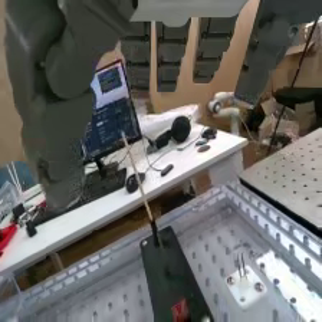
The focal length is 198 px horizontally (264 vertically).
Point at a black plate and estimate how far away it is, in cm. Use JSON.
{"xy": [171, 276], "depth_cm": 30.0}
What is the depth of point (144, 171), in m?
0.90
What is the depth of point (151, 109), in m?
2.56
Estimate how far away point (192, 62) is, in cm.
256.8
